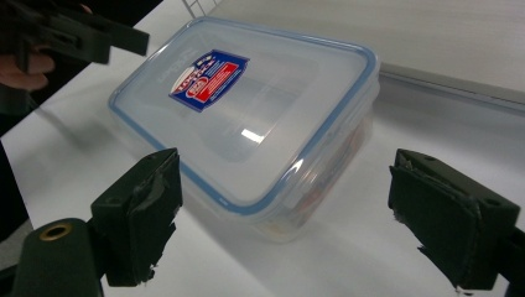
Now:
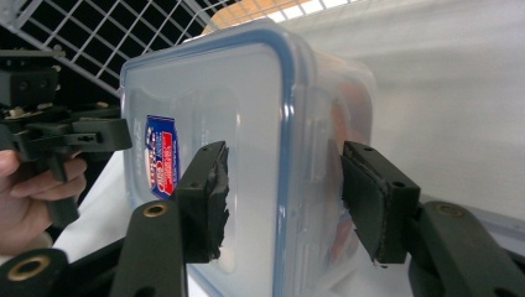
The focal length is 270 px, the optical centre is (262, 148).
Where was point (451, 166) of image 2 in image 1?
[464, 61]
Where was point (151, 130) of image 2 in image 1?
moved
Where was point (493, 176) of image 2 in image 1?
[490, 67]
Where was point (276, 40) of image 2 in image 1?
moved
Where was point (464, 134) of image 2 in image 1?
[477, 44]
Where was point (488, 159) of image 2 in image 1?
[490, 58]
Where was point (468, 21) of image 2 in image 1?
out of view
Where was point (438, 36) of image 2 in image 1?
out of view
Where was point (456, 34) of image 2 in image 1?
out of view
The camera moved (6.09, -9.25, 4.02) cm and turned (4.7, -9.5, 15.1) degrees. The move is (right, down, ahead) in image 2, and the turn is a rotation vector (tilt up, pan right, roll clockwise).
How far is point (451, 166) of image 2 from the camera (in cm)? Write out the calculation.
In image 1: (464, 61)
Lens distortion: small
With the camera's turn undone = (464, 61) rotated by (-4.7, 9.5, -15.1) degrees = (503, 13)
Disparity in y = 13 - 166 = -153 px
Pixels from centre = 13 - 148 = -135 px
Depth = (focal length * move down - pixels from centre * move ahead) / disparity = (270 * (-9.25) - (-135) * 4.02) / (-153) = (-2497.5 - (-542.7)) / (-153) = -1954.8 / (-153) = 12.8 cm
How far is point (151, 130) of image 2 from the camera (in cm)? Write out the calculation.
In image 1: it moved, so can't triangulate
Depth by eye: about 19.1 cm
